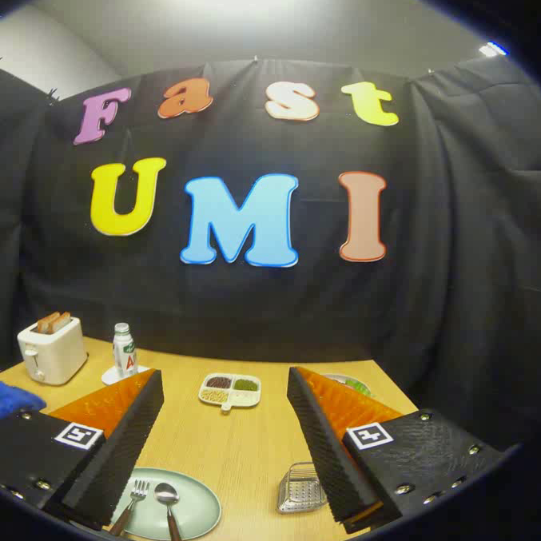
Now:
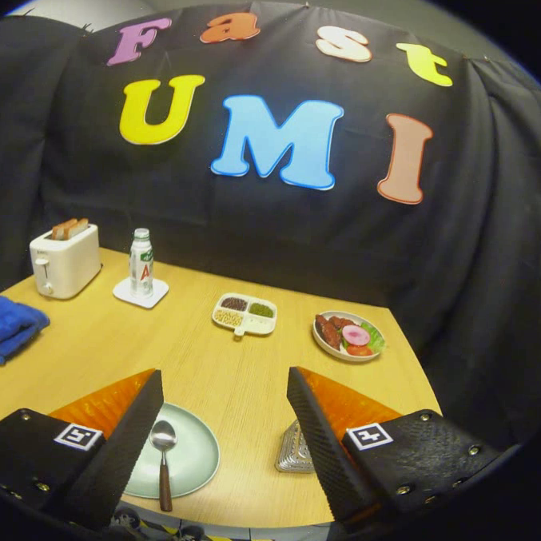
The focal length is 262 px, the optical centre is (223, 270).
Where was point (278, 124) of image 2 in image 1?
[238, 205]
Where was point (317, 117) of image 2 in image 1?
[274, 193]
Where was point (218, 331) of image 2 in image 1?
[206, 408]
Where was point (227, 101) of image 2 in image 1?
[188, 186]
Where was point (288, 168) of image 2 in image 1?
[253, 250]
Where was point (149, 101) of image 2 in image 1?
[116, 188]
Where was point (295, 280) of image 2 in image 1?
[275, 352]
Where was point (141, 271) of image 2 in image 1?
[125, 361]
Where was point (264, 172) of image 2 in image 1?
[230, 257]
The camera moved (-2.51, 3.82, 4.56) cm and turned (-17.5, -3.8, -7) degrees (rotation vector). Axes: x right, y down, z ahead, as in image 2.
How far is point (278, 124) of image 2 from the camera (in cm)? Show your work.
Same point in image 1: (238, 205)
Lens distortion: too large to triangulate
Estimated depth ≈ 62.9 cm
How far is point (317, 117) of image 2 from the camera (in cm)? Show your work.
Same point in image 1: (274, 193)
Lens distortion: too large to triangulate
Estimated depth ≈ 58.7 cm
